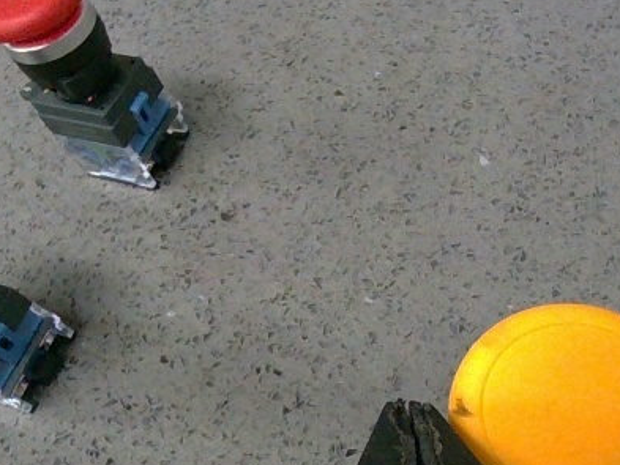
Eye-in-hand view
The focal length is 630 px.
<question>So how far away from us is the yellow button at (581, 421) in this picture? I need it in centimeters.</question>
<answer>9.0 centimeters</answer>
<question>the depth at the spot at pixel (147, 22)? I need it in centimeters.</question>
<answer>29.2 centimeters</answer>
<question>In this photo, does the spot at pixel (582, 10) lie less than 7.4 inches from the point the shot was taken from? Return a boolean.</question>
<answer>False</answer>
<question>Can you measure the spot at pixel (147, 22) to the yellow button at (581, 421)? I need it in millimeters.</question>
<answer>262 millimeters</answer>
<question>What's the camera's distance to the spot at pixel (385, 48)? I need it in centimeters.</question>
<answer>25.3 centimeters</answer>
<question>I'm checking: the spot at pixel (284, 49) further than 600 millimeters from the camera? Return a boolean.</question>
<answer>False</answer>
